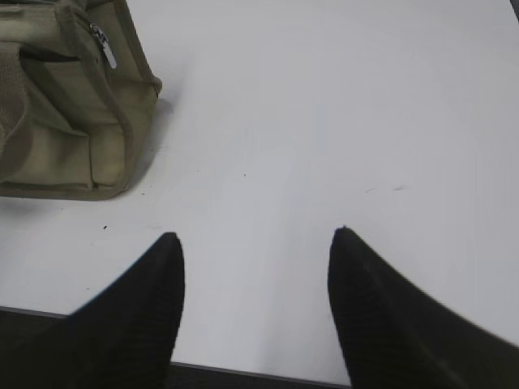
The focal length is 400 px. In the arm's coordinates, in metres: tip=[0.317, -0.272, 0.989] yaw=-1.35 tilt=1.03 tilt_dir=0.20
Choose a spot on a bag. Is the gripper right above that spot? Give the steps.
Bag: pixel (72, 121)
Where the gripper would land: (242, 382)
Offset right in the image ≈ -0.162 m
Offset up in the image ≈ 0.216 m
Image right, in the arm's axes = (cos(yaw), sin(yaw)) = (cos(-1.35), sin(-1.35)) = (0.219, -0.976)
Image up, in the arm's axes = (-sin(yaw), cos(yaw)) = (0.976, 0.219)
Move = offset right × image right + offset up × image up = -0.162 × (0.219, -0.976) + 0.216 × (0.976, 0.219) = (0.175, 0.205) m
Target = tip + move = (0.317, -0.272) + (0.175, 0.205) = (0.492, -0.067) m
Distance to move = √(0.175² + 0.205²) = 0.270 m
Lined up (within 0.02 m)? 0.270 ≥ 0.02, so no
